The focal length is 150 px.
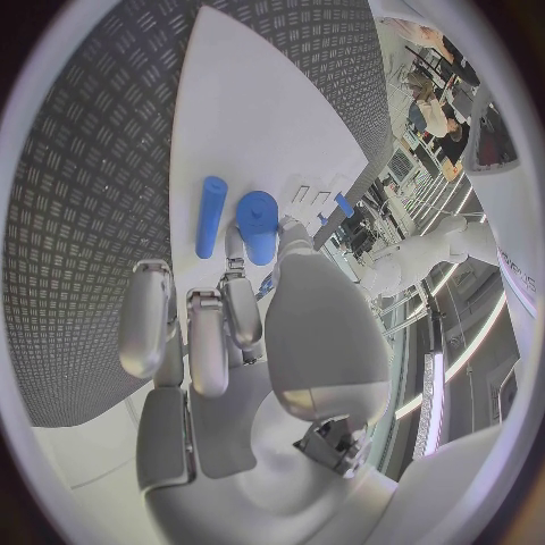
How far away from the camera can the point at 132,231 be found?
70 millimetres

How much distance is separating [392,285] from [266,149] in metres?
0.388

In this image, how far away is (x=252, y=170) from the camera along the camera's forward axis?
0.335 ft

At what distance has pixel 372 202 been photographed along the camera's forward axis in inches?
26.74

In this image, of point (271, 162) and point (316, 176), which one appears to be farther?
point (316, 176)

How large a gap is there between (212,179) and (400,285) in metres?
0.440

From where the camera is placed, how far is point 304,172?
0.145 meters

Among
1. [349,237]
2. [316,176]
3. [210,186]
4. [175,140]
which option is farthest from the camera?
[349,237]

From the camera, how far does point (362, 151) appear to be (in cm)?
21.1

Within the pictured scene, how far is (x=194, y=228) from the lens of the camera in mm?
105

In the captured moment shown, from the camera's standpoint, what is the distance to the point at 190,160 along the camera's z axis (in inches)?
2.66

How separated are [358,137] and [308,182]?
0.121 metres

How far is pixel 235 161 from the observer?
0.087 meters

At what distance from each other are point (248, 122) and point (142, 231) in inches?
3.28

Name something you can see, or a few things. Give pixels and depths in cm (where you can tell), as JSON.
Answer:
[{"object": "short blue cylinder", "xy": [258, 225]}, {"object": "thinner blue rod", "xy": [209, 217], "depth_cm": 8.7}]

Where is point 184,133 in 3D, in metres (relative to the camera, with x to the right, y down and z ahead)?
(-0.040, -0.053, 0.056)

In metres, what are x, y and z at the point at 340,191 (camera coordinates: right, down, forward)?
(0.145, -0.128, 0.268)

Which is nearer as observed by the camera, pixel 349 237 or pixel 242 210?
pixel 242 210
